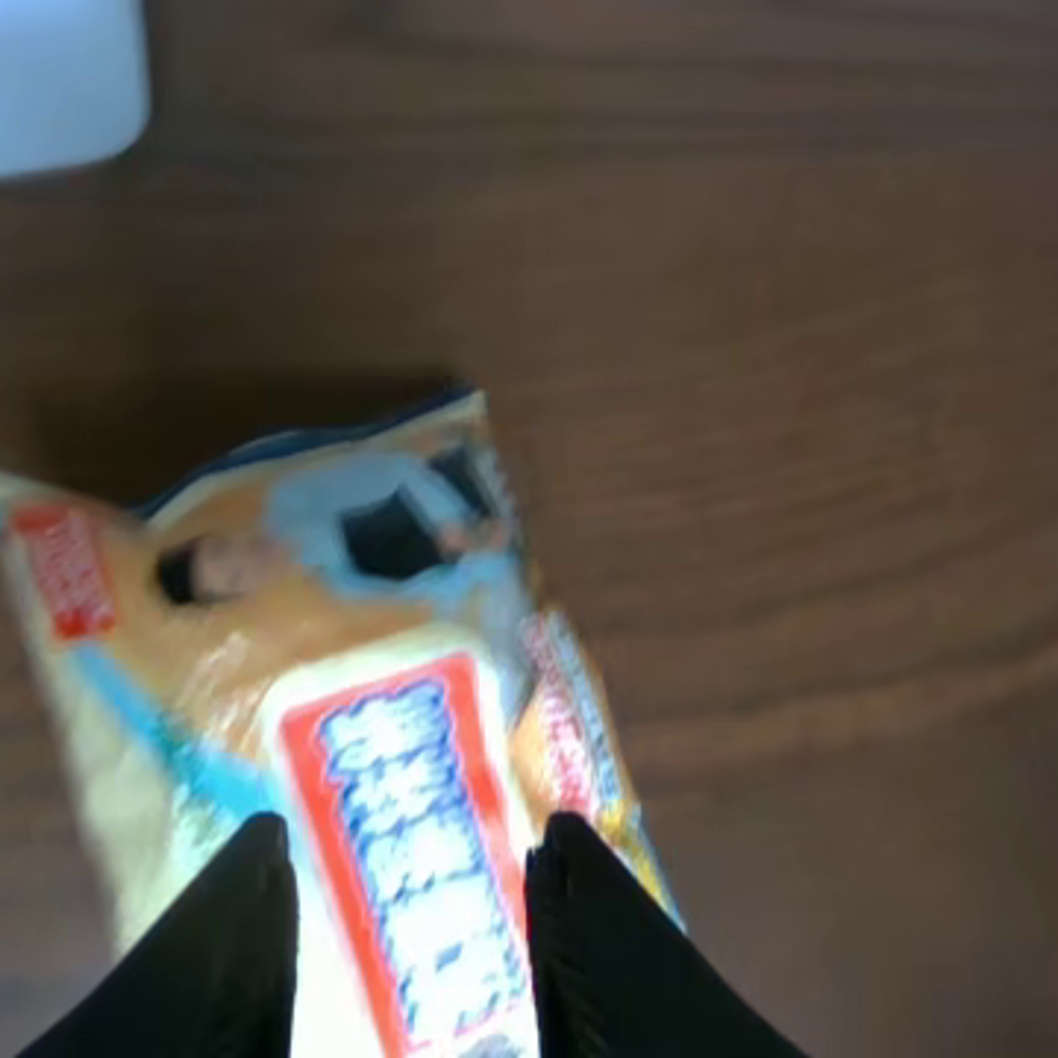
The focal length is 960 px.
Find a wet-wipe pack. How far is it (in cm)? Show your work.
Pixel: (310, 659)
Opposite edges: (81, 820), (571, 638)
Size in pixels = sqrt((571 - 81)^2 + (820 - 638)^2) = 523 px
Real size ≈ 11.5 cm
Depth = focal length * real size / size in pixels = 960 * 11.5 / 523 = 21.1 cm
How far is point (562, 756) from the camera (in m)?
0.211
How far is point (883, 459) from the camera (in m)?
0.297
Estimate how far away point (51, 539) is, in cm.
19.4
